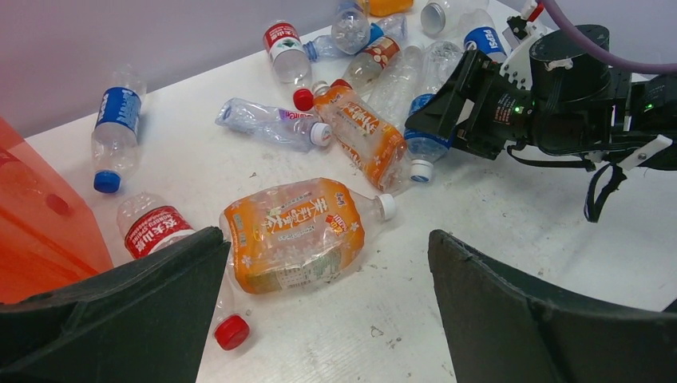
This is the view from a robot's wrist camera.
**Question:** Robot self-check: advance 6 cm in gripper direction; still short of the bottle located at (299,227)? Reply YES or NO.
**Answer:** YES

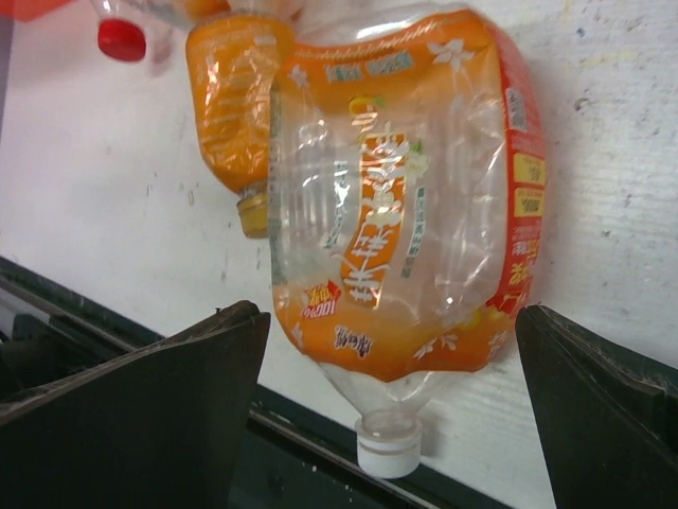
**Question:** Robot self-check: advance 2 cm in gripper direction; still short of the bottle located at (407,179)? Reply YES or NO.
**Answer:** YES

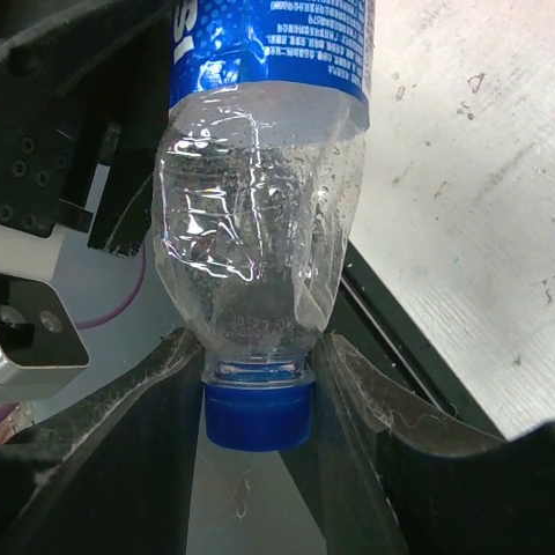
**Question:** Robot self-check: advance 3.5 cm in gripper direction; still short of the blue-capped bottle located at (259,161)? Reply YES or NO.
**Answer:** NO

